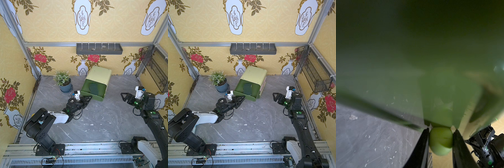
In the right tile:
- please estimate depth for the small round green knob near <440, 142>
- 78 mm
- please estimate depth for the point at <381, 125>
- 268 mm
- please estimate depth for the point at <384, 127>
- 281 mm
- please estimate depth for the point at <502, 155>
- 260 mm
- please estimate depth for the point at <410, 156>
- 66 mm
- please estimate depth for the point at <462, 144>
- 68 mm
